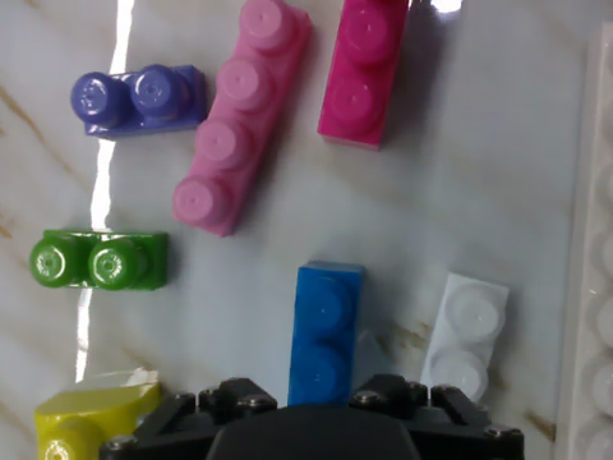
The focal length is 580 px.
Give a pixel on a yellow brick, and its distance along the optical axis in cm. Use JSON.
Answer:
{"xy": [92, 418], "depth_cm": 29.9}

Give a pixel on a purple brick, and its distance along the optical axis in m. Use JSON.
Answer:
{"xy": [138, 99], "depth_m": 0.292}

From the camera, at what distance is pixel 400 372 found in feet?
1.05

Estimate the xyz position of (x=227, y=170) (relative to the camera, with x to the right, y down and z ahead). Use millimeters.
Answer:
(-41, -31, 302)

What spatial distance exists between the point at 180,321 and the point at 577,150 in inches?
9.39

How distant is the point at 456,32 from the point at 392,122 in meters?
0.06

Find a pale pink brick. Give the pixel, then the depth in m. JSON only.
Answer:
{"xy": [239, 118], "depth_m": 0.299}

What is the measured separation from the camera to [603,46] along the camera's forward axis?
0.28 meters

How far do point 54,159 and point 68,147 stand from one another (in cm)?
1.1

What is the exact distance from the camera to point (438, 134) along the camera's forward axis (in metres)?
0.31

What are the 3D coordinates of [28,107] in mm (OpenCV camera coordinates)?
(-161, -71, 341)

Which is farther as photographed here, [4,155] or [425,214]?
[4,155]

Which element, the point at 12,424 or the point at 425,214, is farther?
the point at 12,424

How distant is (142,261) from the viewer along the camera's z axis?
0.31 m

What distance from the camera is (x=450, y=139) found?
31.2 centimetres

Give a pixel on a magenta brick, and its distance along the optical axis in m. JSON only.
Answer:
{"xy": [362, 67], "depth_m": 0.269}

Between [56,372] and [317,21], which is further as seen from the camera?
[56,372]

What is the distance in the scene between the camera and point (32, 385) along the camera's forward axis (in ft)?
1.14

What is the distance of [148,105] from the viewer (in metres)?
0.29

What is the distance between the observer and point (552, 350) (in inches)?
12.22

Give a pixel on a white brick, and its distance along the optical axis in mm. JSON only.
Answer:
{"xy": [466, 335], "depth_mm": 280}

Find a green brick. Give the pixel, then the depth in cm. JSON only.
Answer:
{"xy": [98, 260], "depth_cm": 30.0}

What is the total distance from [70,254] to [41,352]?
8.0 cm
